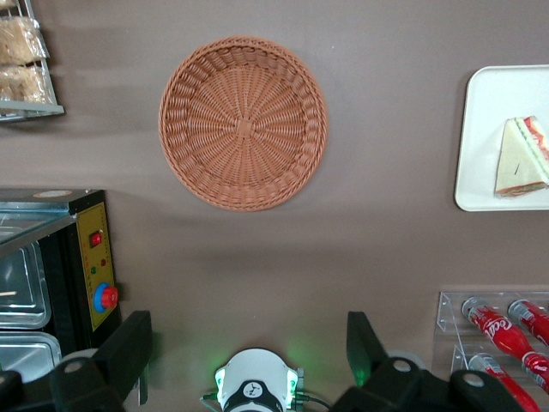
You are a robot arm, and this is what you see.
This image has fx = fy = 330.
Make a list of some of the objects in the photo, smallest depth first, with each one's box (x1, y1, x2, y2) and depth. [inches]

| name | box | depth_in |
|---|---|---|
| plastic wrapped bread | [0, 16, 47, 65] | 21.6 |
| plastic wrapped bread | [0, 66, 53, 104] | 22.3 |
| sandwich | [495, 116, 549, 197] | 22.7 |
| red soda bottle | [462, 297, 534, 360] | 23.2 |
| white rectangular plate | [455, 65, 549, 211] | 23.7 |
| clear plastic tray | [0, 242, 51, 330] | 23.9 |
| round wicker basket | [159, 37, 327, 211] | 23.9 |
| clear plastic tray | [0, 332, 61, 383] | 24.2 |
| red soda bottle | [508, 300, 549, 346] | 26.9 |
| clear plastic tray | [431, 291, 549, 411] | 28.9 |

